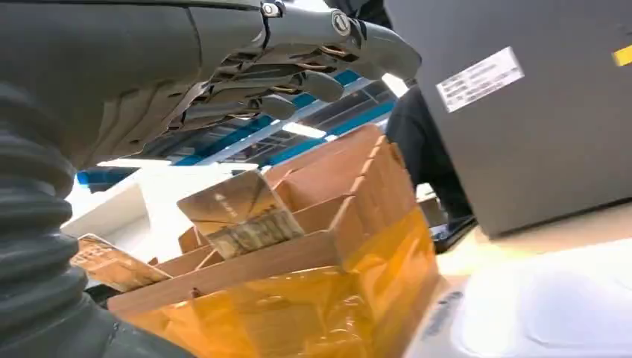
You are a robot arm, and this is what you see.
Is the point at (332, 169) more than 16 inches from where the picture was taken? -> no
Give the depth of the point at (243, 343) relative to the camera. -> ~6.2 inches
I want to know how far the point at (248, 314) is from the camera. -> ~6.1 inches
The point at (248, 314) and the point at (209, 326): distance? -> ~1.2 inches
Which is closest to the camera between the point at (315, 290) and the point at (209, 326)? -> the point at (315, 290)
